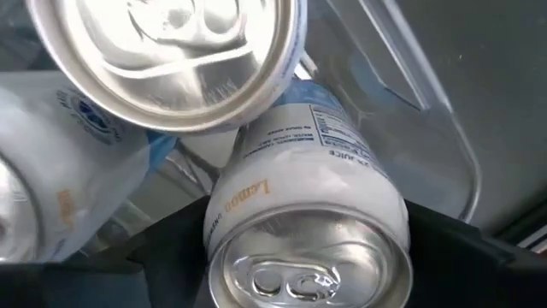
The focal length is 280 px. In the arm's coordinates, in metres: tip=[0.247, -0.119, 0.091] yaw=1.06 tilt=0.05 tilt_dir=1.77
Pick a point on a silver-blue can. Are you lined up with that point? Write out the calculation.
Silver-blue can: at (308, 256)
Going straight down, the gripper lands at: (301, 204)
Gap right in the image ≈ -0.003 m
Gap up in the image ≈ 0.004 m
Image right, in the arm's axes = (cos(yaw), sin(yaw)) = (cos(1.06), sin(1.06)) = (0.489, 0.872)
Image up, in the arm's axes = (-sin(yaw), cos(yaw)) = (-0.872, 0.489)
Move = gap right · image right + gap up · image up = -0.003 · (0.489, 0.872) + 0.004 · (-0.872, 0.489) = (-0.005, -0.001) m
Goal = tip + move = (0.247, -0.119) + (-0.005, -0.001) = (0.242, -0.120) m
Distance to move = √((-0.005)² + (-0.001)²) = 0.005 m
Lined up (within 0.02 m)? 0.005 < 0.02, so yes
